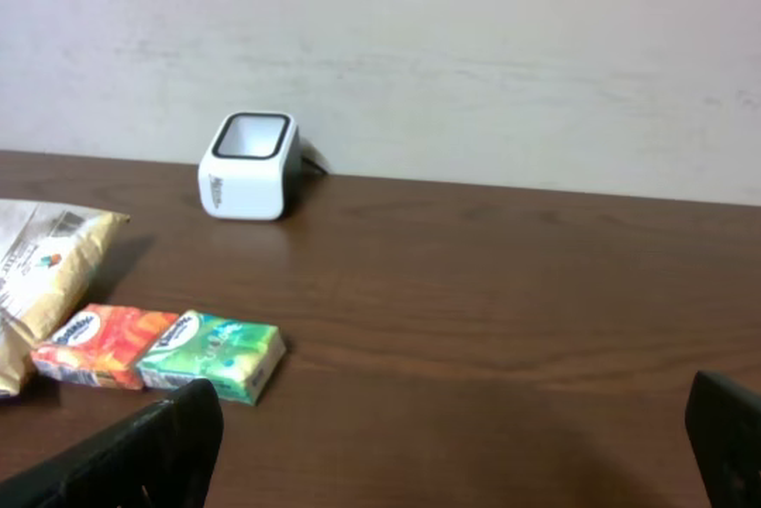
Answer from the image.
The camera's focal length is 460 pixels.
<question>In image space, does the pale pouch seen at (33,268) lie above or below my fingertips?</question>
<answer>The pale pouch seen at (33,268) appears above the fingertips in the photo.</answer>
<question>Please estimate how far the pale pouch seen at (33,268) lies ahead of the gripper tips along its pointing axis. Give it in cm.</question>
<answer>The pale pouch seen at (33,268) is 22.2 cm ahead.</answer>
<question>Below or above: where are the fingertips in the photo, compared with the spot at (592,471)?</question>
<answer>The fingertips appear above the spot at (592,471) in the photo.</answer>
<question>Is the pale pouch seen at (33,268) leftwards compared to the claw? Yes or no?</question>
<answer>yes</answer>
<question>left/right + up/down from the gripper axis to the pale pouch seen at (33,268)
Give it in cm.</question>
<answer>The alignment correction needed for the pale pouch seen at (33,268) in the tool frame is 30.3 cm to the left and 7.7 cm down.</answer>
